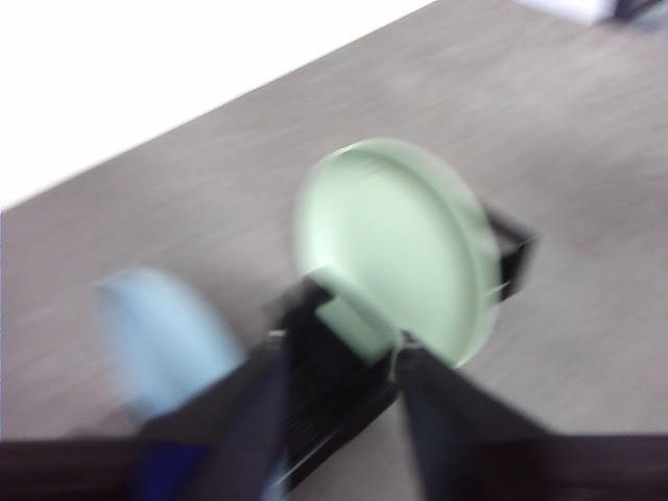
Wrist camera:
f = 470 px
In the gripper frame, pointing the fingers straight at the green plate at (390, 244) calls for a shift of 0.042m right and 0.066m down.
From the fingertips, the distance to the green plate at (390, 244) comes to 0.282m.
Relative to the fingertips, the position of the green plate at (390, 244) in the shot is higher.
